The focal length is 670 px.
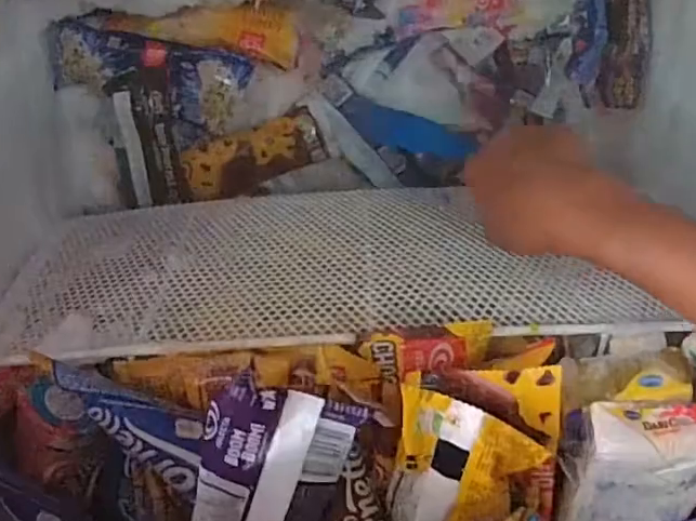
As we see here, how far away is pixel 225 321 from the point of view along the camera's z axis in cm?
36.9

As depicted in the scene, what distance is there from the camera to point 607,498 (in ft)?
0.983

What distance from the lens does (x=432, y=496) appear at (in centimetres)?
28.6

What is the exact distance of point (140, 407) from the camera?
1.015 feet

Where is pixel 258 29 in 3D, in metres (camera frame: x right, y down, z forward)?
(-0.078, -0.200, 0.547)

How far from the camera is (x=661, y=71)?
52.6 cm

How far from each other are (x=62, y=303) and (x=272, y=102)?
29.2 cm

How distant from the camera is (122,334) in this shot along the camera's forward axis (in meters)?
0.362

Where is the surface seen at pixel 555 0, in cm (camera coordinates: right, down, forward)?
(18.9, -25.5, 58.1)

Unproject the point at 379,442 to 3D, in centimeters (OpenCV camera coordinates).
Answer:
(1.4, 8.4, 29.8)

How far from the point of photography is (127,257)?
0.447 metres

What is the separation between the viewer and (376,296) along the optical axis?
38.6 cm

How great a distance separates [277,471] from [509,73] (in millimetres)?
537

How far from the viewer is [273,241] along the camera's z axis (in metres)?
0.457
